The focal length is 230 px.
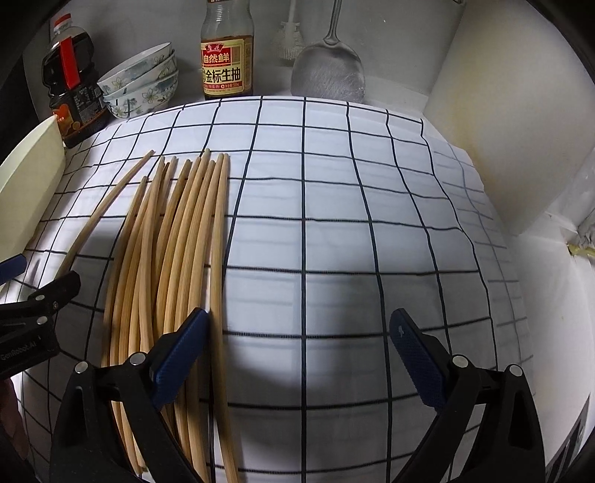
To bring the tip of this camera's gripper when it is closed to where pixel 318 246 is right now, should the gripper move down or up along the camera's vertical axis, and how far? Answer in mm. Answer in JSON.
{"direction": "up", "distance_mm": 41}

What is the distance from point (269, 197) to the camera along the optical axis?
0.533 feet

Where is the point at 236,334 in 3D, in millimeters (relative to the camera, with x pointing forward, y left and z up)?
(113, 33, -43)

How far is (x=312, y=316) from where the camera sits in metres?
0.12

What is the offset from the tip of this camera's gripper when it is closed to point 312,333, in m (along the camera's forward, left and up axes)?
(-0.011, -0.006, -0.006)

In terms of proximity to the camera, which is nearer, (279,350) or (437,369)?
(437,369)

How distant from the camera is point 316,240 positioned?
14.7cm

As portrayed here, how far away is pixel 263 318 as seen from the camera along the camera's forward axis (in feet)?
0.39

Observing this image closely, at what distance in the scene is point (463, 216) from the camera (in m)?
0.18

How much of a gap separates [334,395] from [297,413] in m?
0.02

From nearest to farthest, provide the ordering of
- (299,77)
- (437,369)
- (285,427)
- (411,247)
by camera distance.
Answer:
(437,369)
(285,427)
(411,247)
(299,77)

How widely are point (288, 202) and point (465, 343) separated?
160mm

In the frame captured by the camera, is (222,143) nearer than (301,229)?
No

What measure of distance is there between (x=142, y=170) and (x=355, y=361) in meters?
0.23

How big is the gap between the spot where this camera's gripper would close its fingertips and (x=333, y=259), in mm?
40

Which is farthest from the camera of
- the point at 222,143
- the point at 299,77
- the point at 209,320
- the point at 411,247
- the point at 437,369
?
the point at 299,77

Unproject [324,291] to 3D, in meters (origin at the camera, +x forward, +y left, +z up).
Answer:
(0.131, -0.015, -0.022)

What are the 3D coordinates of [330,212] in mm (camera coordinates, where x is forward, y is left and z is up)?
(159, -22, 29)

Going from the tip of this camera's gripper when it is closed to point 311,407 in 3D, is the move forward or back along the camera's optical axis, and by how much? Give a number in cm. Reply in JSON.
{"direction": "back", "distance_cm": 3.2}

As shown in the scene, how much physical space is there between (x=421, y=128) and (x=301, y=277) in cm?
23.2

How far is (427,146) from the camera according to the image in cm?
21.0

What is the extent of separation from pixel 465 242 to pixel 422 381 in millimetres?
136

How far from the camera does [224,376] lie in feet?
0.33

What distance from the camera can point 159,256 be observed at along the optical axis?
127mm

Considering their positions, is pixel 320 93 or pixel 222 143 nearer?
pixel 222 143

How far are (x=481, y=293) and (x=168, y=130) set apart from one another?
32.9 centimetres

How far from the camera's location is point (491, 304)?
128 millimetres
